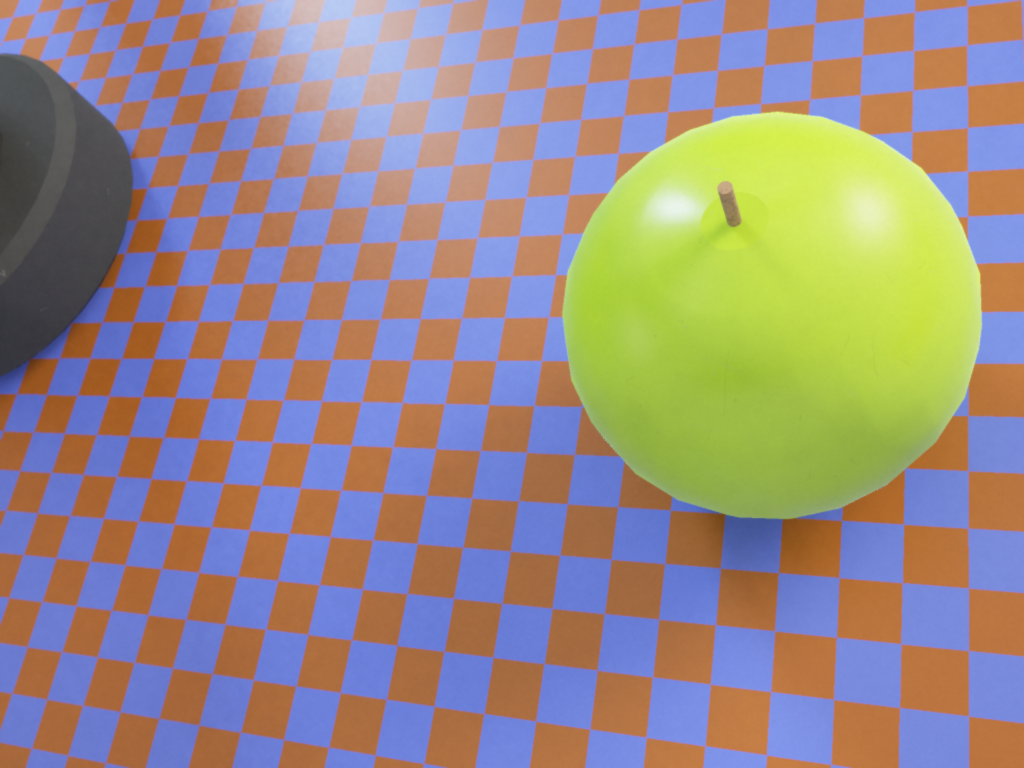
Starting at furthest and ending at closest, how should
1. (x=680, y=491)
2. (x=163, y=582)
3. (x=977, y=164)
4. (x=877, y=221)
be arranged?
1. (x=163, y=582)
2. (x=977, y=164)
3. (x=680, y=491)
4. (x=877, y=221)

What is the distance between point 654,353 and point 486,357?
0.097 m

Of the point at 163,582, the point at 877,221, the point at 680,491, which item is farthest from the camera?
the point at 163,582

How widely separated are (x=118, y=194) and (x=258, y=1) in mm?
89

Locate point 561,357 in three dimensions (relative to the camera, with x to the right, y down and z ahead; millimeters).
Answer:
(13, -7, 262)

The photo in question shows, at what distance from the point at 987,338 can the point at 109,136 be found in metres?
0.272

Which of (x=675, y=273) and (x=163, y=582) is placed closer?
(x=675, y=273)

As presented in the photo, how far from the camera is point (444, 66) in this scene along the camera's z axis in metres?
0.318

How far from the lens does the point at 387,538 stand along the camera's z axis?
0.258 meters

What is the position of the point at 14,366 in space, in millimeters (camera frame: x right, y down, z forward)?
(-157, -6, 323)

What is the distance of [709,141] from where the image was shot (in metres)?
0.189

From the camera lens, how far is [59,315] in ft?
1.049

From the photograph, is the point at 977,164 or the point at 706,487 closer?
the point at 706,487

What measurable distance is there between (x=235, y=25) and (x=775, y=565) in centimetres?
26.6

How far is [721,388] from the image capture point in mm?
173

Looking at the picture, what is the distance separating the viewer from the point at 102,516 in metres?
0.293

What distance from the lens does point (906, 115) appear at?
0.256m

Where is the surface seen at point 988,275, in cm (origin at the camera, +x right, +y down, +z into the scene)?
(10.8, -2.5, 23.2)

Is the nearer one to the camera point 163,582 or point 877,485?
point 877,485

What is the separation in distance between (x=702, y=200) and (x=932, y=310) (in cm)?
4.3

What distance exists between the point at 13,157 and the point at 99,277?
0.144 ft

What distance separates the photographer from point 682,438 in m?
0.181

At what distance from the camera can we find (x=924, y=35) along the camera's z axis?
0.863ft
